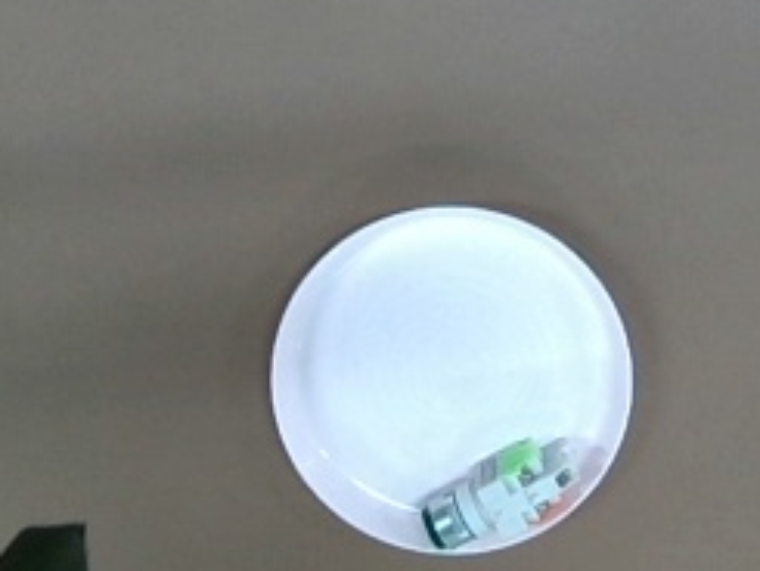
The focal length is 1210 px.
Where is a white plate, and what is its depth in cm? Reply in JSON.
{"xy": [448, 333], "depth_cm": 62.0}
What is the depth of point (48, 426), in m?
0.630
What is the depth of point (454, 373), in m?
0.623
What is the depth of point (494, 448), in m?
0.627
